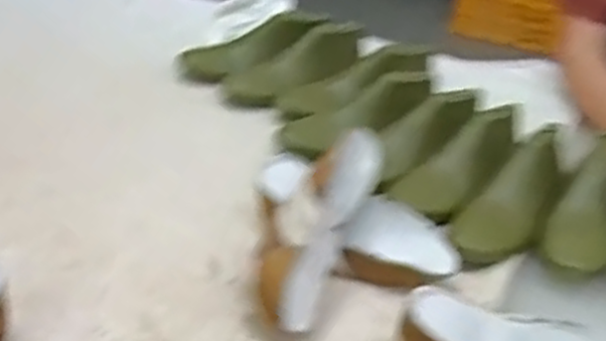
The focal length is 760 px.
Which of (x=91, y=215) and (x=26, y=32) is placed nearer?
(x=91, y=215)

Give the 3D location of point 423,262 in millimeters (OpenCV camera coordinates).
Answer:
(132, 103, 871)

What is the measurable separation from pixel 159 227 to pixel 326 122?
0.287 m

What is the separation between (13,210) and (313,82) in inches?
19.55

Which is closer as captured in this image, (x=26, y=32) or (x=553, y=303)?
(x=553, y=303)

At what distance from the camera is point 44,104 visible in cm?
119.7

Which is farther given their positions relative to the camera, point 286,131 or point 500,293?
point 286,131

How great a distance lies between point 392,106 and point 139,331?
52.3cm

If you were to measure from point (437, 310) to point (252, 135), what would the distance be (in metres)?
0.475

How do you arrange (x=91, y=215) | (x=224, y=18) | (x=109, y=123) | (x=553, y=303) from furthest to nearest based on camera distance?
(x=224, y=18) → (x=109, y=123) → (x=91, y=215) → (x=553, y=303)

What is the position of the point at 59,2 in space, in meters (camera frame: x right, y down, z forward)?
(-0.482, -0.334, 1.484)

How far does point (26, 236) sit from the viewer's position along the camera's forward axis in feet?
2.967

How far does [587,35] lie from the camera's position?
1224mm

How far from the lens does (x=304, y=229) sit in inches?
30.98

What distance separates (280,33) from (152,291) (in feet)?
1.832

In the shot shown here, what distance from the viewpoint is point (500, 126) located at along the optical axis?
104.1cm

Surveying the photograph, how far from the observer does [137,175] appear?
41.59 inches

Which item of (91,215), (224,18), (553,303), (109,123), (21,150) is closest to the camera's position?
(553,303)

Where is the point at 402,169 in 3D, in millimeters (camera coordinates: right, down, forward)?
(130, 0, 1048)

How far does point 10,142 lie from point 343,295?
1.846 ft

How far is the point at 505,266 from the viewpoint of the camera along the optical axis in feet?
3.009

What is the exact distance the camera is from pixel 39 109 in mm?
1181

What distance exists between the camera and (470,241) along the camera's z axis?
0.940 meters
